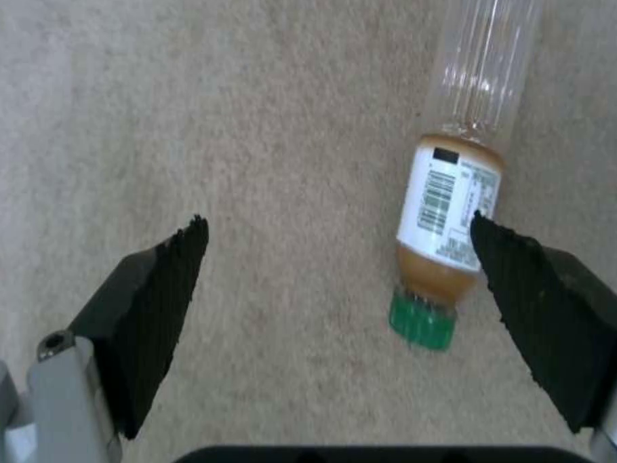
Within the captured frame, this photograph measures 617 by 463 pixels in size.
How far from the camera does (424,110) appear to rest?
22.2 cm

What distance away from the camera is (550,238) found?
18.9 centimetres

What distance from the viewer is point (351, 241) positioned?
24.4 centimetres

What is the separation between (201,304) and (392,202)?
7.36 inches

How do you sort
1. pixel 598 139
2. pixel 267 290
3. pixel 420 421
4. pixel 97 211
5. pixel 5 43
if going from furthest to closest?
pixel 5 43
pixel 97 211
pixel 267 290
pixel 420 421
pixel 598 139

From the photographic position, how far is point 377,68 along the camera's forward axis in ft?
0.776

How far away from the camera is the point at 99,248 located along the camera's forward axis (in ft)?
1.237

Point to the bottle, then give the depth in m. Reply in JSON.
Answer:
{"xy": [449, 211], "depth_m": 0.174}

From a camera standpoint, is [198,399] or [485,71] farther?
[198,399]

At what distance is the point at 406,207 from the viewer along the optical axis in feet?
0.647

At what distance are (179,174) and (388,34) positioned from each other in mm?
213

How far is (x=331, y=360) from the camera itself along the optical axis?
0.818 feet

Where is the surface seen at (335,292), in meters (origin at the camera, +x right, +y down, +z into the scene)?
(0.021, 0.034, 0.248)

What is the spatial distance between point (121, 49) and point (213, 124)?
153mm

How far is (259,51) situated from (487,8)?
0.174m

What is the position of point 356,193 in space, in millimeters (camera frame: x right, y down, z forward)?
(36, -21, 242)

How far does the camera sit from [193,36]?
0.318 meters

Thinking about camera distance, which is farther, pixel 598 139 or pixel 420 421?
pixel 420 421
